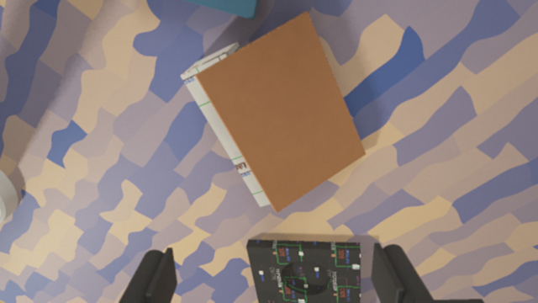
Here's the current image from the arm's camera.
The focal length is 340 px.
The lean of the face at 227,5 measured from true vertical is 90°.
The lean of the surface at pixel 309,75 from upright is 58°.
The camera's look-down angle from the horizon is 58°.
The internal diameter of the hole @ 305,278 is 0.05 m.
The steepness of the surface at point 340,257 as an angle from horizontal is 0°.
